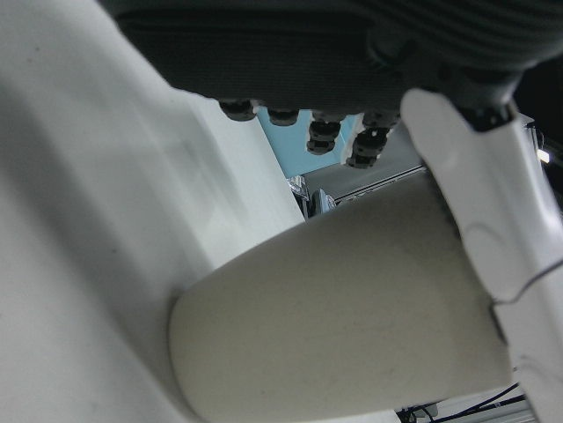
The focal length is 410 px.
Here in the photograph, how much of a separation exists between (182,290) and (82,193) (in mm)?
61

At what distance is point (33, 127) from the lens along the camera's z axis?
12.6cm

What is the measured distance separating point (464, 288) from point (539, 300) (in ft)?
0.068

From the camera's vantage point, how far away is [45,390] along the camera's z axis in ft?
0.320

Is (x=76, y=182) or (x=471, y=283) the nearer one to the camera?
(x=471, y=283)

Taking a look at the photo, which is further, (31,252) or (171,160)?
(171,160)

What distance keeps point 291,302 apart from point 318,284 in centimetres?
1.1

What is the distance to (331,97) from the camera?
100 millimetres

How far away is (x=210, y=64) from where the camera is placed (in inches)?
3.73

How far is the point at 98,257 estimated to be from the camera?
0.133 meters

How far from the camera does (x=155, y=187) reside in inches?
7.33

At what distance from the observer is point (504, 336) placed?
109 millimetres

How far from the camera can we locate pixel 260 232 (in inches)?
12.87

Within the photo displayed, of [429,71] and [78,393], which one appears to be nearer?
[429,71]

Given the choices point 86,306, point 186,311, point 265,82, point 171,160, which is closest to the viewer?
point 265,82

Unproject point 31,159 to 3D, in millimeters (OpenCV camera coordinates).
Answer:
(-75, -15, 120)

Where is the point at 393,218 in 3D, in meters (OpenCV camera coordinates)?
(0.034, 0.003, 0.127)

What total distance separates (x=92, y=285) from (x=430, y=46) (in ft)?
0.371

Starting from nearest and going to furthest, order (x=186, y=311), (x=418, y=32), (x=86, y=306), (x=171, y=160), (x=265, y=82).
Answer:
1. (x=418, y=32)
2. (x=265, y=82)
3. (x=86, y=306)
4. (x=186, y=311)
5. (x=171, y=160)

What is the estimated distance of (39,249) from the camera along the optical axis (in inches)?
4.37

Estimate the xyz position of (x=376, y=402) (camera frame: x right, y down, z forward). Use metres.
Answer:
(0.030, 0.061, 0.129)

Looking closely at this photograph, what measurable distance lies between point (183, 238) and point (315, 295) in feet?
0.293

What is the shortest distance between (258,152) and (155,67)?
13.04 inches
